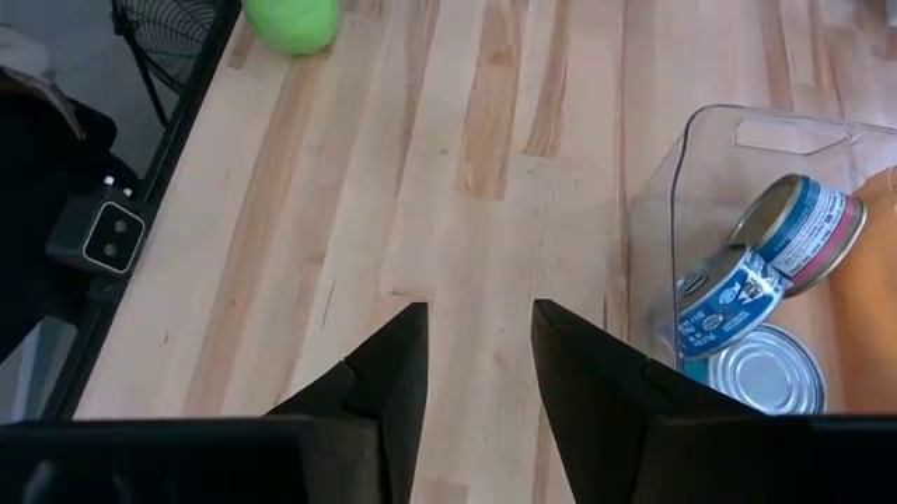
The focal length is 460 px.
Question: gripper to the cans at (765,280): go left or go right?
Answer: right

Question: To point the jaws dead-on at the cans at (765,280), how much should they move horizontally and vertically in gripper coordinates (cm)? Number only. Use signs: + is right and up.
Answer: 18.4, -5.8

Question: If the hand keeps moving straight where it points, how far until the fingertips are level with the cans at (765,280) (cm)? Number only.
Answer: 15.5

